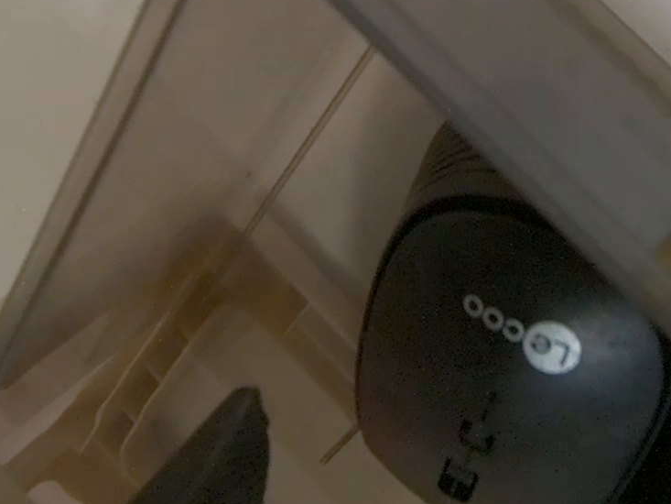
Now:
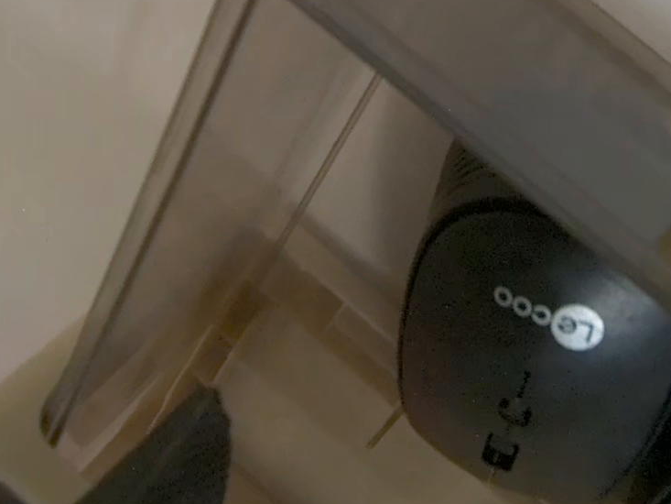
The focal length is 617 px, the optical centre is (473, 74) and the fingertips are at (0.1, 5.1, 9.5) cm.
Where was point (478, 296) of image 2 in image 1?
[446, 304]
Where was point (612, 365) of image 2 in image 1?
[587, 394]
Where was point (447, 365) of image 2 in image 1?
[406, 378]
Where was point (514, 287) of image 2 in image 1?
[485, 296]
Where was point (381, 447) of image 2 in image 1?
[334, 465]
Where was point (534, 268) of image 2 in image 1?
[509, 277]
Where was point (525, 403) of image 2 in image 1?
[489, 428]
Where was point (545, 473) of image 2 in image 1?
out of view
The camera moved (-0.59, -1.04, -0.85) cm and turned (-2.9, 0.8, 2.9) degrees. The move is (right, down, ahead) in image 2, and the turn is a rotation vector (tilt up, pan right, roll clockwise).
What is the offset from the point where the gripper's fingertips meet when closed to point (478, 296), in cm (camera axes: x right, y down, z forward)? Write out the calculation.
Match in image 1: (446, 304)
Lens distortion: small
Corrected for the turn = (446, 304) rotated by (2.9, -0.8, -2.9) degrees = (449, 270)
Disparity in x = 449 - 478 = -29 px
Pixels from centre = 449 - 473 = -24 px
Depth = (focal length * move right - pixels from centre * move ahead) / disparity = (617 * (-0.59) - (-24) * (-0.85)) / (-29) = (-364.03 - 20.4) / (-29) = -384.43 / (-29) = 13.3 cm
Right of the camera: about 0.1 cm
Down from the camera: about 4.4 cm
Offset = (right, down, depth) - fingertips = (0.1, 4.4, 13.3) - (0.1, 5.1, 9.5) = (0.0, -0.7, 3.8) cm
Would the fingertips close on that exact spot? no
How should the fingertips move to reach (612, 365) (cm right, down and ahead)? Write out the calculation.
Match in image 1: (587, 394)
Lens distortion: small
Corrected for the turn = (587, 394) rotated by (2.9, -0.8, -2.9) degrees = (590, 349)
Disparity in x = 590 - 612 = -22 px
Pixels from centre = 590 - 473 = 117 px
Depth = (focal length * move right - pixels from centre * move ahead) / disparity = (617 * (-0.59) - 117 * (-0.85)) / (-22) = (-364.03 - (-99.45)) / (-22) = -264.58 / (-22) = 12.0 cm
Right of the camera: about 2.7 cm
Down from the camera: about 5.3 cm
Offset = (right, down, depth) - fingertips = (2.7, 5.3, 12.0) - (0.1, 5.1, 9.5) = (2.6, 0.2, 2.5) cm
Would the fingertips close on that exact spot? no
